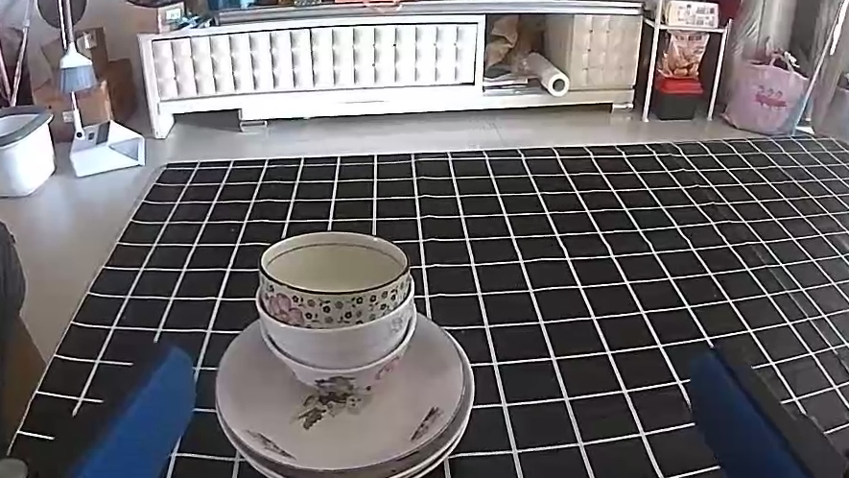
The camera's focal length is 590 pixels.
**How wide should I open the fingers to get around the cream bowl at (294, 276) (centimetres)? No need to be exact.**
10 cm.

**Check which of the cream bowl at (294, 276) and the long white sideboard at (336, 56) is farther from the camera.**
The long white sideboard.

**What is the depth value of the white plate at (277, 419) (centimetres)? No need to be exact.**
38 cm.

